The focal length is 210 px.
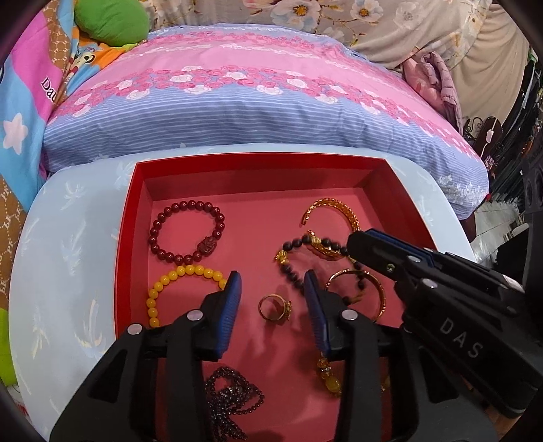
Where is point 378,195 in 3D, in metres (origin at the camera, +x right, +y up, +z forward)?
(0.117, 0.028, 0.207)

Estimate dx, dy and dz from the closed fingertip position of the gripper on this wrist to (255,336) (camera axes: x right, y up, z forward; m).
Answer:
(-0.011, -0.046, 0.001)

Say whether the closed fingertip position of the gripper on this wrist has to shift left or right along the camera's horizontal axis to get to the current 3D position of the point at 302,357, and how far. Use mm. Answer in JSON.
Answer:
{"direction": "right", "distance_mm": 22}

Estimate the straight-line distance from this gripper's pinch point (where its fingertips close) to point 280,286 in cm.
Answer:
2.9

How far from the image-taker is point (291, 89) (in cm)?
27.6

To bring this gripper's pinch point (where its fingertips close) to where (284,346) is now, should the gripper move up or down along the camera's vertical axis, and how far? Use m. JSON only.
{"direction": "down", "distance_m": 0.055}

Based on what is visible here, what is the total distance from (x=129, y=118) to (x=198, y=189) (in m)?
0.163

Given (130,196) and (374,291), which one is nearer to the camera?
(130,196)

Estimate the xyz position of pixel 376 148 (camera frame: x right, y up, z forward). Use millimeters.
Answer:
(178, 124, 308)

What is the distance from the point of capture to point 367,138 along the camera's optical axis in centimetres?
29.7

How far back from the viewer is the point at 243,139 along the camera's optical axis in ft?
0.880

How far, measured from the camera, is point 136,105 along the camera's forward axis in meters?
0.201

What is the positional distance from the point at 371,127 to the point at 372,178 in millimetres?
140

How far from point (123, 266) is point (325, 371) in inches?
5.96

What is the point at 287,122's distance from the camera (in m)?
0.262

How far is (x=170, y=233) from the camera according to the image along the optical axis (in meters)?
0.158

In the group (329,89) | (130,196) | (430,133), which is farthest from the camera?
(430,133)

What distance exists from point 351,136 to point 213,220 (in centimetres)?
24.8

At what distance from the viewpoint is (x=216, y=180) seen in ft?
0.560

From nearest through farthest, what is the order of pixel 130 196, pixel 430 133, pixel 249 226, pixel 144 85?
pixel 130 196 → pixel 249 226 → pixel 144 85 → pixel 430 133

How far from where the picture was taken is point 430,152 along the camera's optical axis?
1.093ft

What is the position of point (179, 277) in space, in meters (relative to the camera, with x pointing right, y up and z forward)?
(-0.069, -0.043, 0.142)

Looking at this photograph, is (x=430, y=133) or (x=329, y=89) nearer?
(x=329, y=89)

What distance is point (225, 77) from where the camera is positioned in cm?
27.0

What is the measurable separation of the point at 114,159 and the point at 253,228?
7.62 inches

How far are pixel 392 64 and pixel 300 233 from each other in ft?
3.763

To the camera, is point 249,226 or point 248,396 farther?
point 249,226
